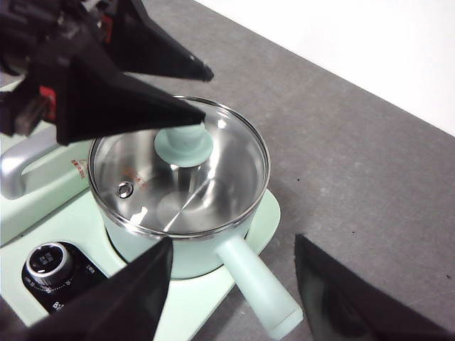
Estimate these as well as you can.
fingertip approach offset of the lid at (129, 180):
0.17 metres.
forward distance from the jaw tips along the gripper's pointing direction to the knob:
0.13 metres.
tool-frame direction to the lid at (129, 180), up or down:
Down.
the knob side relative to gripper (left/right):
Left.
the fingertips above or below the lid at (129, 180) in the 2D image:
Below.
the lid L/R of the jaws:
Left.
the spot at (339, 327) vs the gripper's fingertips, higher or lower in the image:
Lower.
